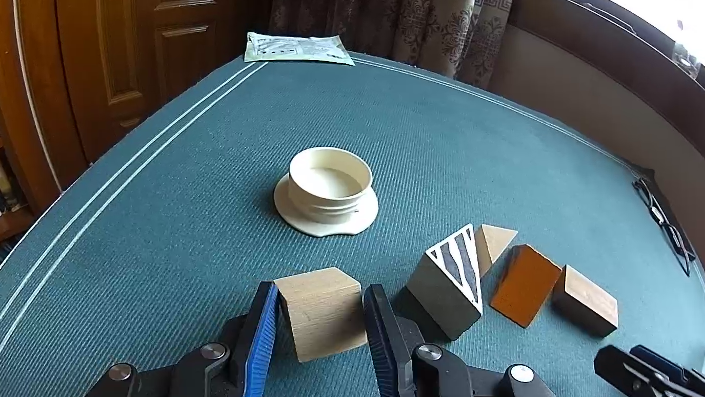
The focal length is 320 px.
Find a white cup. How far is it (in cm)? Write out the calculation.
Pixel: (328, 179)
Opposite edges: (289, 184), (370, 186)
Size in the image = sqrt((370 - 289)^2 + (186 - 184)^2) = 81 px
Physical size: about 4.7 cm
Distance from the camera = focal length * physical size / size in the image = 320 * 4.7 / 81 = 18.6 cm
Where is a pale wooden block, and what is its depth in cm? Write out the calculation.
Pixel: (322, 302)
Opposite edges: (289, 321), (360, 300)
Size in the image = sqrt((360 - 289)^2 + (321 - 300)^2) = 74 px
Physical size: about 2.8 cm
Distance from the camera = focal length * physical size / size in the image = 320 * 2.8 / 74 = 12.1 cm
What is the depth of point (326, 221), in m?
0.18
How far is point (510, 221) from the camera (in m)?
0.21
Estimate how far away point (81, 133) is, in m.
0.73
